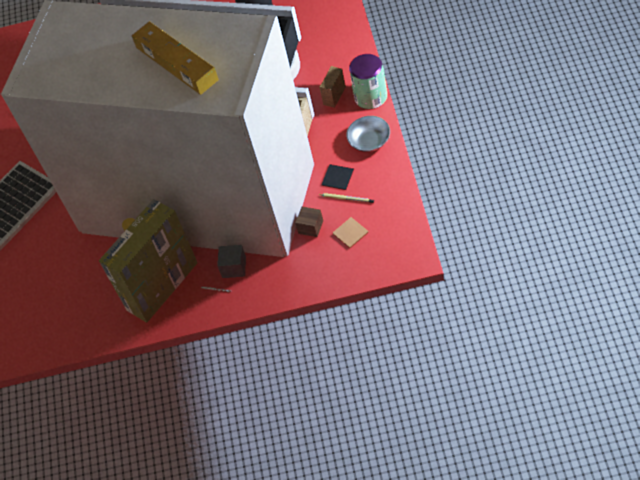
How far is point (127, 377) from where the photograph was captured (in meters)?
3.248

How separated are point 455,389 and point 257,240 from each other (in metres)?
0.877

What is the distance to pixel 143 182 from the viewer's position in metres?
2.369

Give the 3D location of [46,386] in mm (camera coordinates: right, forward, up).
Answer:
(-749, 3270, -401)

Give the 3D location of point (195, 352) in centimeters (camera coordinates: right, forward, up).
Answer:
(-34.0, 326.0, -30.7)

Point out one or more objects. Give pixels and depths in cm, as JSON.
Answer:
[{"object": "box", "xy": [332, 86], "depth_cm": 264.6}, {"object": "block", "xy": [309, 221], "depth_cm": 248.1}]

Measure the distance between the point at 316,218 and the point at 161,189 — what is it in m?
0.331

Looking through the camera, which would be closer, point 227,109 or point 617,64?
point 227,109

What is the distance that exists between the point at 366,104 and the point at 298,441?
93.1 centimetres

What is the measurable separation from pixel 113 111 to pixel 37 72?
182 millimetres

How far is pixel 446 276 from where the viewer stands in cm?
327.5

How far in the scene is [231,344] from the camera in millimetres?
3257

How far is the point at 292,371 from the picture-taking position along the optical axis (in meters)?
3.184

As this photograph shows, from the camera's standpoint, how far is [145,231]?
91.97 inches

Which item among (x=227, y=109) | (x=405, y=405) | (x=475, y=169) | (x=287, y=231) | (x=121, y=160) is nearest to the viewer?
(x=227, y=109)

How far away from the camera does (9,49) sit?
2948 mm

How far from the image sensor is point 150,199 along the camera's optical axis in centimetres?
241.8

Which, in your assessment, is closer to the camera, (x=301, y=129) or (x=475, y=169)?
(x=301, y=129)
